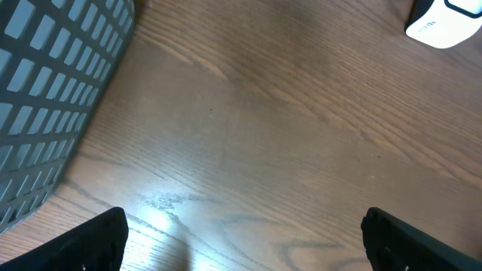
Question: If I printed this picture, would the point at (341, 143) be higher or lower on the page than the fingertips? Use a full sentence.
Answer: The point at (341, 143) is higher in the picture.

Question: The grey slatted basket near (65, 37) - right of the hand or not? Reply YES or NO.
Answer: NO

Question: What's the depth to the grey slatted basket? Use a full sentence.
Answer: The distance from the camera to the grey slatted basket comes out to 21.3 centimetres.

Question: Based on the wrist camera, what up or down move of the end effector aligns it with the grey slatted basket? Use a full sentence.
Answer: In the gripper's own frame, the grey slatted basket's up/down displacement from the approach line is 5.7 centimetres up.

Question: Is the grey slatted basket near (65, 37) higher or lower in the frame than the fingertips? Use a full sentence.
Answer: In the frame, the grey slatted basket near (65, 37) appears higher than the fingertips.

